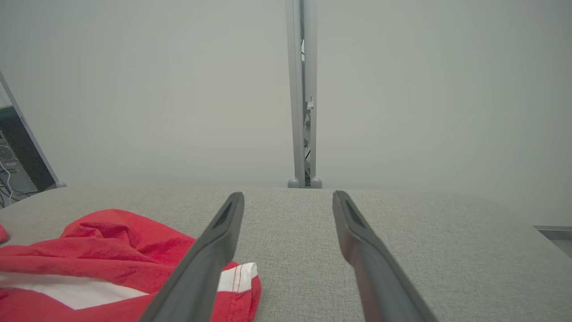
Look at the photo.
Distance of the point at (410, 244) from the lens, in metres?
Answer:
approx. 0.285 metres
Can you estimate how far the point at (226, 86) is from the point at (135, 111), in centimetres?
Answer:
approx. 32.6 centimetres
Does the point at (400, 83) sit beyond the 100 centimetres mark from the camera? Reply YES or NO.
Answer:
NO
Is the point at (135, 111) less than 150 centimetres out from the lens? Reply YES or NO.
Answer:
YES
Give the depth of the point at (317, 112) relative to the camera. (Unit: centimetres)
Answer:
approx. 65.4 centimetres
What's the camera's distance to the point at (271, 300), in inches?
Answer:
approx. 8.8 inches
